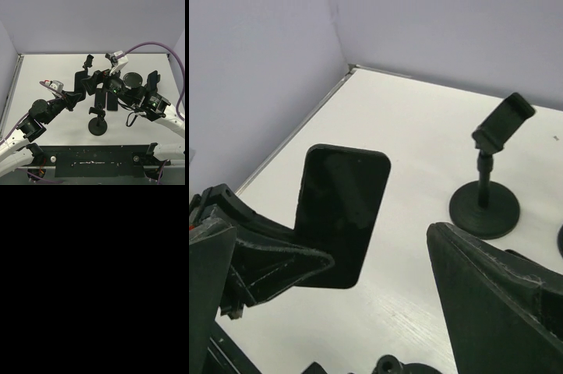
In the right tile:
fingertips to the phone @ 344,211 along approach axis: 3.4 inches
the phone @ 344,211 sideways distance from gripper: Right 0.4 inches
